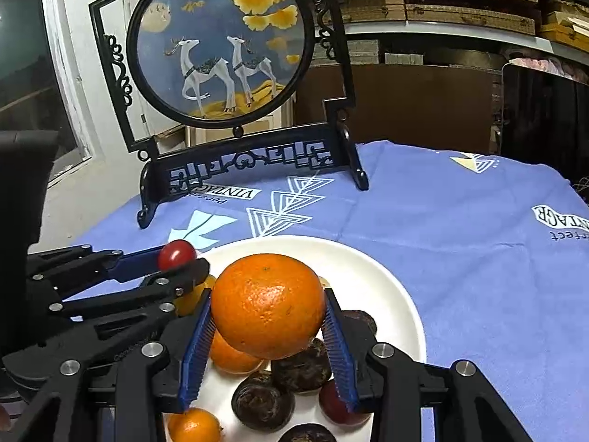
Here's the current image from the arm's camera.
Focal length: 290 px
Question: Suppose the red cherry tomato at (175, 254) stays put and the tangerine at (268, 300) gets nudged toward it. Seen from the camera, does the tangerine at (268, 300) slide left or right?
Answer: Left

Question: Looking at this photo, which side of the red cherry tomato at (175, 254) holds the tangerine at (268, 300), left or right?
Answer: Right

